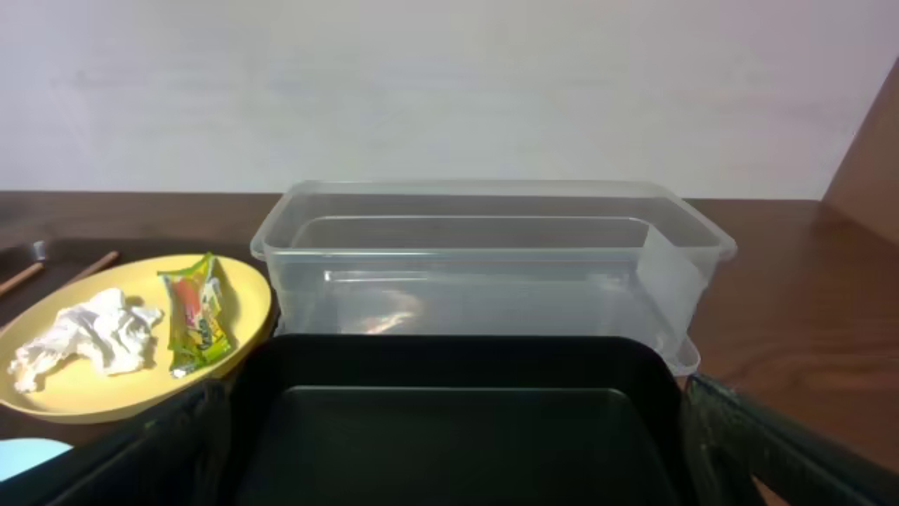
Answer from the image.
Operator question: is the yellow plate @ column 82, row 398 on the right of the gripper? No
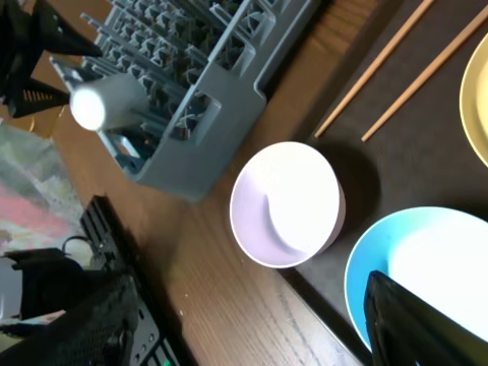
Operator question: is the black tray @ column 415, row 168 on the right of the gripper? Yes
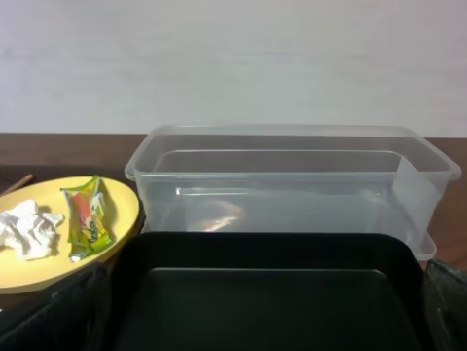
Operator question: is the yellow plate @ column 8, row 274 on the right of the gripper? No
